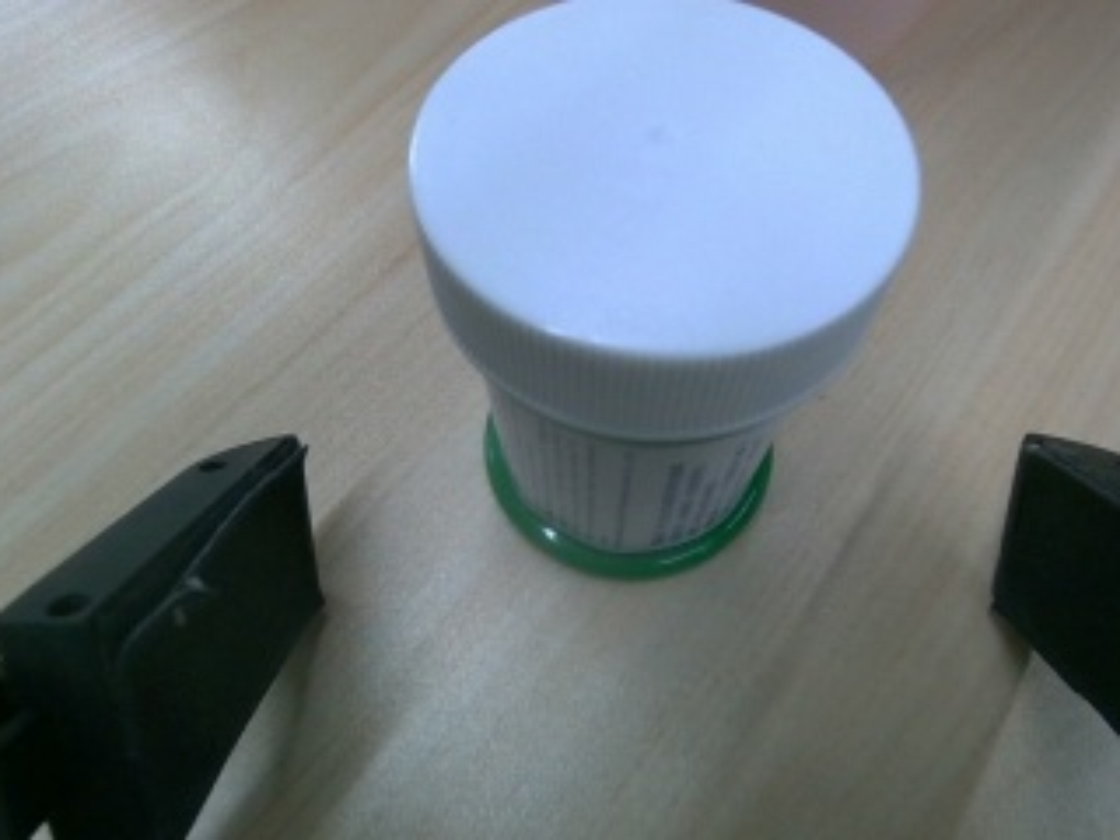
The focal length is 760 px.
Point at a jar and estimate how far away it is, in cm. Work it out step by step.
Position in the image: (663, 264)
Opposite edges: (414, 131), (825, 379)
Apparent size = √((825 − 414)² + (379 − 131)²) = 480 px
Actual size ≈ 3.8 cm
Distance = focal length × actual size ÷ apparent size = 760 × 3.8 ÷ 480 = 6.0 cm
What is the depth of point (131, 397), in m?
0.112
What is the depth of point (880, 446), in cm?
11.1
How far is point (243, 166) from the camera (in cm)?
13.3
